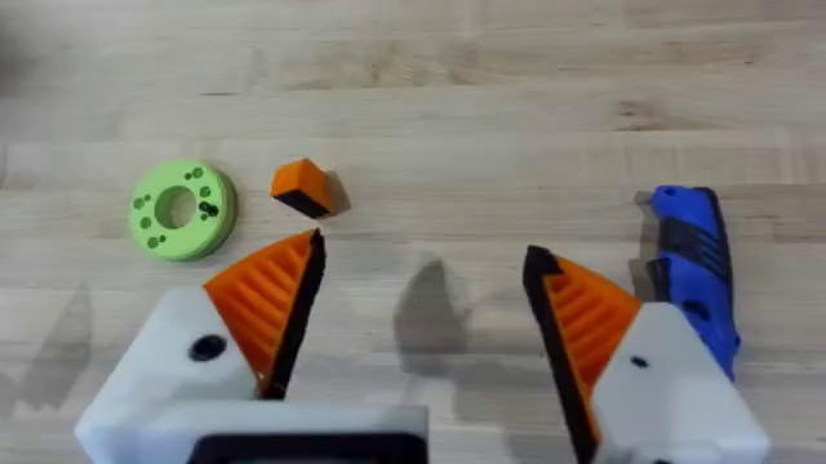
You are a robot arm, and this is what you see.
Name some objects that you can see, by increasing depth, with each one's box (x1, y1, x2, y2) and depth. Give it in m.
- orange block: [270, 159, 334, 219], 0.322 m
- blue utility knife: [648, 186, 741, 380], 0.325 m
- green round disc: [129, 160, 236, 260], 0.399 m

